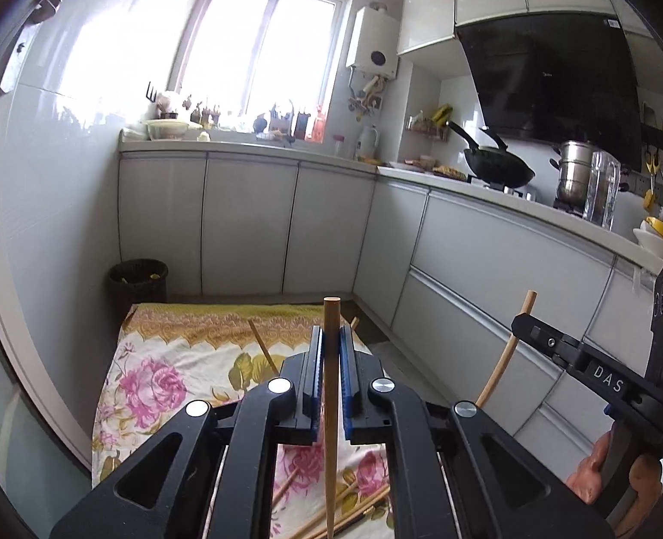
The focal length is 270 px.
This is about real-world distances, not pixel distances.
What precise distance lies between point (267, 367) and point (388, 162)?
4.514ft

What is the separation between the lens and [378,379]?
8.1 cm

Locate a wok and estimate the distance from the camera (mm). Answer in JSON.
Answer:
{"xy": [499, 169], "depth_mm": 828}

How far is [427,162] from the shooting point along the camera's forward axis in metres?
1.532

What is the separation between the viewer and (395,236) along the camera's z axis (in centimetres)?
115.7

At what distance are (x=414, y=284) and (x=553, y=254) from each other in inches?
23.13

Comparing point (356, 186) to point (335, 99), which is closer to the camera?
point (356, 186)

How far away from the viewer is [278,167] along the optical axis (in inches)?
42.17

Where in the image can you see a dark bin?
(138, 281)

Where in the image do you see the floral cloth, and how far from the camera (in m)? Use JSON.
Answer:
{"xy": [161, 376], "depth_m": 0.421}

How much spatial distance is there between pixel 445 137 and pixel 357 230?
88.8 centimetres

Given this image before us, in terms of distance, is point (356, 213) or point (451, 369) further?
point (356, 213)

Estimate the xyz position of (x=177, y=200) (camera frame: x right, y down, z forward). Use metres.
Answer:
(-0.639, -0.284, 0.945)

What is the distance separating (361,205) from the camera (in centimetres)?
130.5

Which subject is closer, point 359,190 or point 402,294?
point 402,294

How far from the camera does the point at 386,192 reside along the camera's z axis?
1206mm

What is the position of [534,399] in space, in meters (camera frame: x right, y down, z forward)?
(0.581, 0.373, 0.526)

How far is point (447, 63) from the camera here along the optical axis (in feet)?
3.732

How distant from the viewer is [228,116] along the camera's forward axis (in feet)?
4.521

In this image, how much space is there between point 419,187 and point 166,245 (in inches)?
43.24
